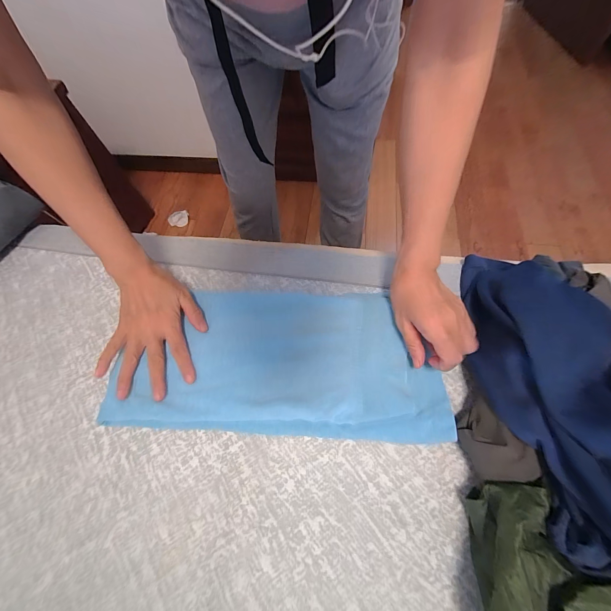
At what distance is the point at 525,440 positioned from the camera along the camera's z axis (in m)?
0.273

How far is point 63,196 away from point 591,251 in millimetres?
1599

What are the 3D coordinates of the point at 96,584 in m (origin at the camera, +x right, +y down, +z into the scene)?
(-0.228, 0.305, 0.293)

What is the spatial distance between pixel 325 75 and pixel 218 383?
45.3 centimetres

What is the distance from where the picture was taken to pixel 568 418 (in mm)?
243

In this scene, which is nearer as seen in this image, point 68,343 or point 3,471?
point 3,471

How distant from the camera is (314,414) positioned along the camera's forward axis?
1.021ft

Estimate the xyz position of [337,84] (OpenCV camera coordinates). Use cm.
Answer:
(5.3, -36.6, 44.6)

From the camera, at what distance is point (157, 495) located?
32.5 centimetres

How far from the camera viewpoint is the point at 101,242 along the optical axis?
33.0 centimetres

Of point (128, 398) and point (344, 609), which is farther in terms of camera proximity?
point (128, 398)

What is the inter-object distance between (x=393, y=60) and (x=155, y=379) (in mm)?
645

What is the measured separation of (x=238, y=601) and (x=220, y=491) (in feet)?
0.321

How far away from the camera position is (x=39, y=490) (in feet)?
1.100

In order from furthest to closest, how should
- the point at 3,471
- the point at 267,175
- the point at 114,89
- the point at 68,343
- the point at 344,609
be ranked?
1. the point at 114,89
2. the point at 267,175
3. the point at 68,343
4. the point at 3,471
5. the point at 344,609

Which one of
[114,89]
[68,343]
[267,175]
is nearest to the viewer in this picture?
[68,343]

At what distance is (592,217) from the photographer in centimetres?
113.8

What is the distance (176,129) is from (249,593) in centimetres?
109.6

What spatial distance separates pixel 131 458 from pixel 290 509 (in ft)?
0.687

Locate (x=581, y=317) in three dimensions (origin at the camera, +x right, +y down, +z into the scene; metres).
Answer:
(0.286, 0.013, 0.279)

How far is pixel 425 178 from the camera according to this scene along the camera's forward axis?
29.9 centimetres

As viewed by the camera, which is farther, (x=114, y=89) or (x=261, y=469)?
(x=114, y=89)

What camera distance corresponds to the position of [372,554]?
0.288 m
